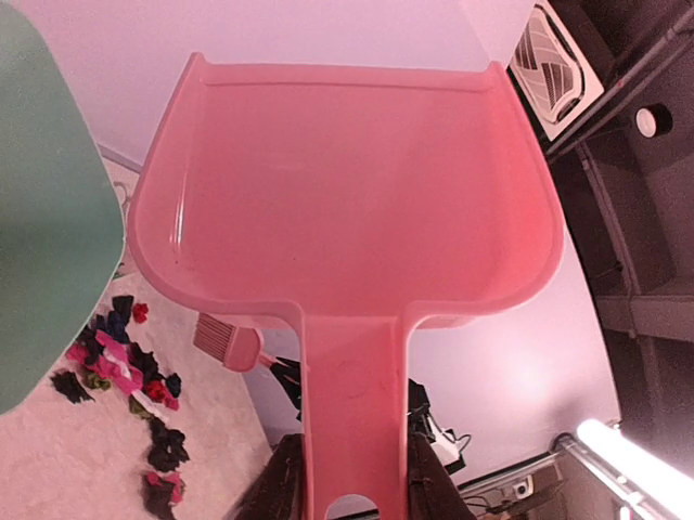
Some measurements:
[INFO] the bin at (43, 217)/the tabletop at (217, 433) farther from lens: the tabletop
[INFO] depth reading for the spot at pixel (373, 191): 14 cm
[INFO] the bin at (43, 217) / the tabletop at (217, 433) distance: 59 cm
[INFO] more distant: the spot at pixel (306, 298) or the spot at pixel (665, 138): the spot at pixel (665, 138)
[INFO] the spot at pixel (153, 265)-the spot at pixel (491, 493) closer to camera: the spot at pixel (153, 265)
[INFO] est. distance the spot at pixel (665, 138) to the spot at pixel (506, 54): 241 cm
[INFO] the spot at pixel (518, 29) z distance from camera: 71 cm
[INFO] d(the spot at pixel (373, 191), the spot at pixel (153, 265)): 8 cm
